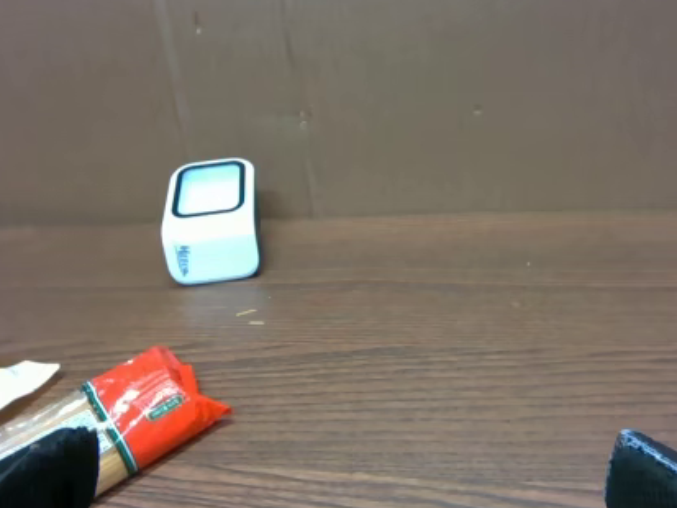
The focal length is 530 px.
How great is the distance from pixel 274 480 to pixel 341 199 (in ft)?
1.294

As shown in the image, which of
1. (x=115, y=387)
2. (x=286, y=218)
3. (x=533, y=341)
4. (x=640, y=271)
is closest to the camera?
(x=115, y=387)

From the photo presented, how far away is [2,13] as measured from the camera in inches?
24.72

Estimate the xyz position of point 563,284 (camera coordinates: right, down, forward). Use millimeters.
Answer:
(196, 27, 460)

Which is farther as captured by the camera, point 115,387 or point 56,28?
point 56,28

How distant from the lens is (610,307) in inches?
16.62

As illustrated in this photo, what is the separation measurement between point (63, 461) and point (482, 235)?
52.0 centimetres

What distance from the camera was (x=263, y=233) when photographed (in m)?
0.630

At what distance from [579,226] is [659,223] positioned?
7.9 cm

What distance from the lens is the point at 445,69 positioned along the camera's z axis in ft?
1.832

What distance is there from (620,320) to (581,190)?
0.221 meters

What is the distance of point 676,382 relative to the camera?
340mm

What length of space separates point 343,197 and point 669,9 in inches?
14.83

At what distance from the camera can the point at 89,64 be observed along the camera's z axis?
0.633 metres

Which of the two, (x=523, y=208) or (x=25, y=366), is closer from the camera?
(x=25, y=366)

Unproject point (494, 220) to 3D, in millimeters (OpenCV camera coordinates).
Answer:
(175, -37, 594)

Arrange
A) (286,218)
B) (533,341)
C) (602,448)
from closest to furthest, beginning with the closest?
(602,448), (533,341), (286,218)

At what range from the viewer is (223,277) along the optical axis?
1.735ft

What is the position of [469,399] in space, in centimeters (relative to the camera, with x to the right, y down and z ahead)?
(8.7, 9.6, 34.8)

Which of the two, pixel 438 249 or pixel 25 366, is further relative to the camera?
pixel 438 249

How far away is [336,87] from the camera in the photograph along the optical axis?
58.8 centimetres

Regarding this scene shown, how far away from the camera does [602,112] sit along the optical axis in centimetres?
54.5

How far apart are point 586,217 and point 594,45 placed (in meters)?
0.176
